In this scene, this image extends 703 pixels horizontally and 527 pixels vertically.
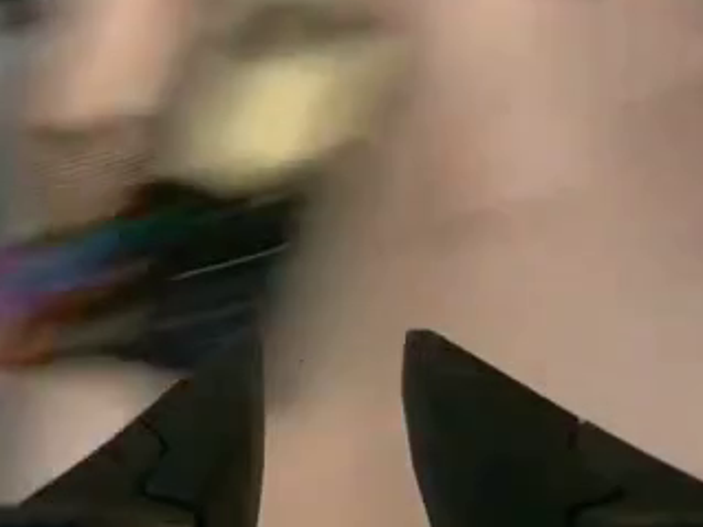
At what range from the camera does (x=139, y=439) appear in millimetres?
68

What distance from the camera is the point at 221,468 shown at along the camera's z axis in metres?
0.065

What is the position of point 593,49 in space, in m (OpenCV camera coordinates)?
(0.108, -0.097, 0.333)

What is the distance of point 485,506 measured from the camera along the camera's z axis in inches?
3.04

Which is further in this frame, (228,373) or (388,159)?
(388,159)

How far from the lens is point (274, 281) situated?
36.3cm

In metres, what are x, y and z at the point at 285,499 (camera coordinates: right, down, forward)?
(-0.032, 0.109, 0.333)

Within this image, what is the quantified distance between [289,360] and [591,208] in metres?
0.154

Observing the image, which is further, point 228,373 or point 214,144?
point 214,144

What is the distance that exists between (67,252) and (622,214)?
30.6 cm

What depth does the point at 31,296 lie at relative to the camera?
0.421 metres

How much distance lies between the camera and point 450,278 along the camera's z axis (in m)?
0.331

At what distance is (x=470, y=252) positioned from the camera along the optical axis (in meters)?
0.331

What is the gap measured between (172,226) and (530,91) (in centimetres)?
20.0

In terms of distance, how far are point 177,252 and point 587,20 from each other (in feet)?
0.774

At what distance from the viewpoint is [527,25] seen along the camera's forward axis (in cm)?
34.8

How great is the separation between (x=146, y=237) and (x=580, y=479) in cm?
36.4

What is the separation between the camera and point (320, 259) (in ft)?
1.172

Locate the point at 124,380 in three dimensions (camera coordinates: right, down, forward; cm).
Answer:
(-12.5, 6.4, 38.3)

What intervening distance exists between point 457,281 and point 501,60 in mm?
109
